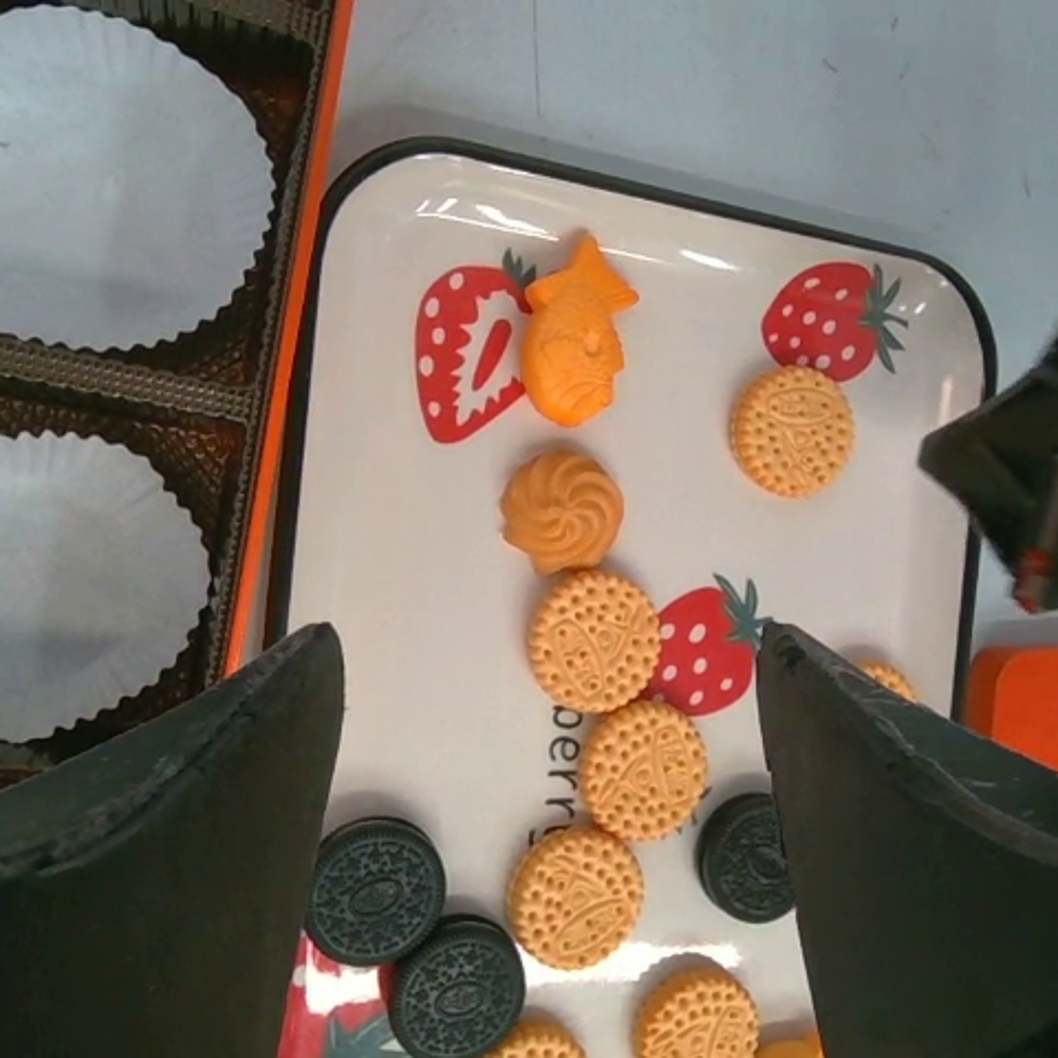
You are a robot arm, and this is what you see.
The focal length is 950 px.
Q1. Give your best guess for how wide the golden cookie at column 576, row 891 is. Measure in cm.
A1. Just about 4.7 cm.

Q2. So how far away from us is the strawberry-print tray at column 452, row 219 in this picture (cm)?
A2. About 30.8 cm from the camera.

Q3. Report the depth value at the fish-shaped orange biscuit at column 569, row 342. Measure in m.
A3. 0.306 m, roughly.

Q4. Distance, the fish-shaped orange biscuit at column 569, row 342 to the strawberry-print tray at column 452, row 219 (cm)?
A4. Roughly 5.6 cm in a straight line.

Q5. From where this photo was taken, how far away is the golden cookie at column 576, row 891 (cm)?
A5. It's about 31.8 cm away.

